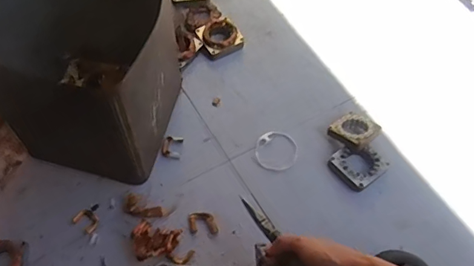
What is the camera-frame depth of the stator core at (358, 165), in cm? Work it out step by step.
Edges: (340, 147), (374, 182)
Physical span across the line of sight ≈ 8.2 cm
Span in the image = √((374 - 340)² + (182 - 147)²) = 49 px
Focal length ≈ 460 px
Depth = focal length · physical span / span in the image = 460 · 8.2 / 49 = 77.0 cm
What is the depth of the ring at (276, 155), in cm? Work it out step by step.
Edges: (254, 151), (298, 151)
Physical span across the line of sight ≈ 7.8 cm
Span in the image = 298 - 254 = 44 px
Depth = focal length · physical span / span in the image = 460 · 7.8 / 44 = 81.5 cm
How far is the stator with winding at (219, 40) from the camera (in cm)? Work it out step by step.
Edges: (202, 47), (239, 29)
Physical span across the line of sight ≈ 8.0 cm
Span in the image = √((239 - 202)² + (47 - 29)²) = 41 px
Depth = focal length · physical span / span in the image = 460 · 8.0 / 41 = 89.8 cm
